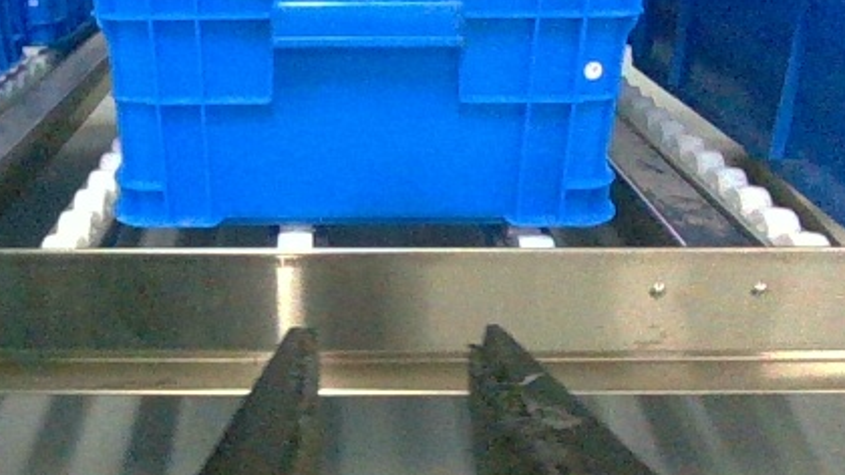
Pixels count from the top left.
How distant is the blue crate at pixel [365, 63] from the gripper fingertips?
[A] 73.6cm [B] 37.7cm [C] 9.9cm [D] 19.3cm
B
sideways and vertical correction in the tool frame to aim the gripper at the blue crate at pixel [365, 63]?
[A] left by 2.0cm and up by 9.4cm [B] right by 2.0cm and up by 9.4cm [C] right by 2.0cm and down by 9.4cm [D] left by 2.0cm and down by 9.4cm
C
